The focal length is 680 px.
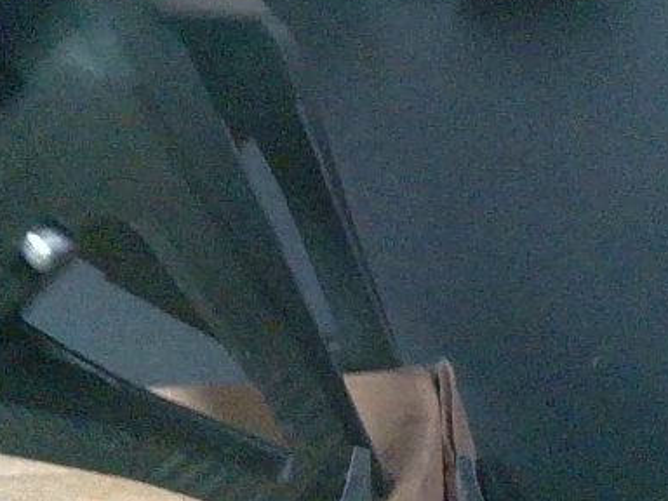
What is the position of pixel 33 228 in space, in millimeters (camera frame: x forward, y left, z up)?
(85, 36, 3)

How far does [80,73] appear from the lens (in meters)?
0.074

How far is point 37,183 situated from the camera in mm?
81

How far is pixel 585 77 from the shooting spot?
27.6 centimetres

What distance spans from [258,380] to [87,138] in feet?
0.133

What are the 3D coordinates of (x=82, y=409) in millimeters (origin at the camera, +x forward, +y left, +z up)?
(102, 36, -23)

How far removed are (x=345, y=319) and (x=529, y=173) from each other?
0.141 metres

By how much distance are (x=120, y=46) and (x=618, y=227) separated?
0.201 m

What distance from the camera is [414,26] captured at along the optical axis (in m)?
0.326

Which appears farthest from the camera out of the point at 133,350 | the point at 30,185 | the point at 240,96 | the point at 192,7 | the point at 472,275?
the point at 133,350

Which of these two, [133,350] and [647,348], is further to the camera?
[133,350]

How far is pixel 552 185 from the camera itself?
251 mm

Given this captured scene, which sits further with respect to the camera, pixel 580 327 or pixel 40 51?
pixel 580 327

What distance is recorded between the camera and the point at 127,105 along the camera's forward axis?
0.076m

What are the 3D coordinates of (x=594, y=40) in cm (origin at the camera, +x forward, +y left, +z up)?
(28.6, -11.3, 9.1)

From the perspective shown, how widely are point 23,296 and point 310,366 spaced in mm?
39

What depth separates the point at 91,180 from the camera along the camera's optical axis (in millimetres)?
81

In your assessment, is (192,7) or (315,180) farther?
(315,180)

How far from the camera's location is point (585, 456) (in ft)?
0.641

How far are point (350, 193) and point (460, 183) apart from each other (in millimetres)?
45

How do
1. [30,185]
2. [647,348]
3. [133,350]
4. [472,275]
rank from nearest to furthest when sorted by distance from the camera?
1. [30,185]
2. [647,348]
3. [472,275]
4. [133,350]

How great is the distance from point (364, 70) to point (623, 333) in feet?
0.570

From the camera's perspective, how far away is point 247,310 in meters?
0.092
